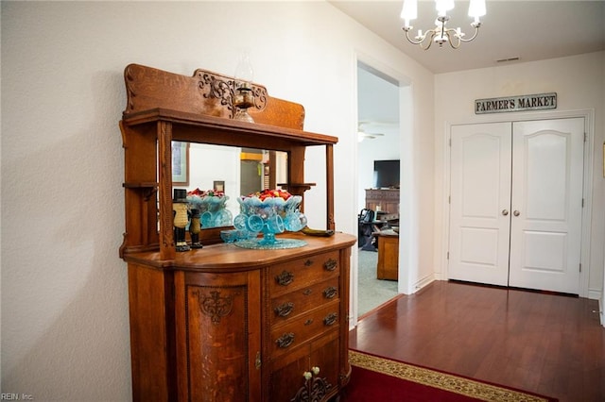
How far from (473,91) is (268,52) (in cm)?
348

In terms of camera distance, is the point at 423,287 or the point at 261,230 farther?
the point at 423,287

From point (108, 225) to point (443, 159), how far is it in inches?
179

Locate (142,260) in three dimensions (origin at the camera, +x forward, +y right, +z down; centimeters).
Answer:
(173, -67, 25)

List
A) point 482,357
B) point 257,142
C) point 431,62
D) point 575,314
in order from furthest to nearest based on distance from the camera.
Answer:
point 431,62 > point 575,314 > point 482,357 > point 257,142

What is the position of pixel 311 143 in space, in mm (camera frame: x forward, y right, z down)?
(2699, 59, -373)

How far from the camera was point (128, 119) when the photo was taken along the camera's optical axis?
180 centimetres

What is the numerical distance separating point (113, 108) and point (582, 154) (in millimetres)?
4871

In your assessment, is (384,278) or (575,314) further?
(384,278)

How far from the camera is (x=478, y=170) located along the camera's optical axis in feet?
17.2

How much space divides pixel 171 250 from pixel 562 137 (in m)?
4.76

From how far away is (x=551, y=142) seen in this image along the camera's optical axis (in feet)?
15.8

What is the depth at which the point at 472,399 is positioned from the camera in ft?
7.96

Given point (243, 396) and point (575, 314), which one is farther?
point (575, 314)

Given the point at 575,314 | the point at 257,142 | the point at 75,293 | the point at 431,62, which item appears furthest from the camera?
the point at 431,62

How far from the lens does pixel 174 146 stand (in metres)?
2.03

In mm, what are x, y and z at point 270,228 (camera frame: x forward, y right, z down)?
(2068, -158, 139)

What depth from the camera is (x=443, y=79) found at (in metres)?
5.37

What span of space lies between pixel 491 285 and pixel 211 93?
14.6 ft

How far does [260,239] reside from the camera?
7.59 ft

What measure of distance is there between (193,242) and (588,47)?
4.64 meters

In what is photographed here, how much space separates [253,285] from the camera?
1.73 meters

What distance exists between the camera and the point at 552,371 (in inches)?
108
